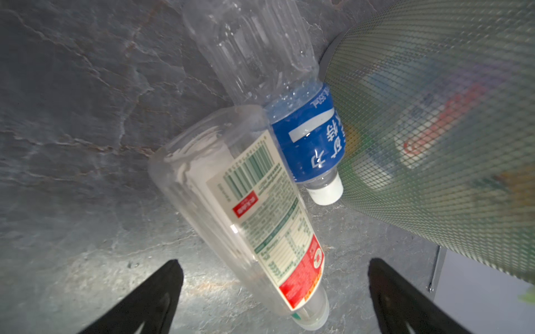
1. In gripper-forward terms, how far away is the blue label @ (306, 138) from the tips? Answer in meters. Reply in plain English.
About 0.049 m along the axis.
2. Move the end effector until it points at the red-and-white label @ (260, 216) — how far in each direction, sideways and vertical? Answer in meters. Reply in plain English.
Move the gripper 0.004 m to the left and 0.024 m up.
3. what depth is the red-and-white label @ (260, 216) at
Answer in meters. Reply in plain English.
It's about 0.093 m away.
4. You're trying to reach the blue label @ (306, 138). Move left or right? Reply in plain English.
Pretty sure it's right.
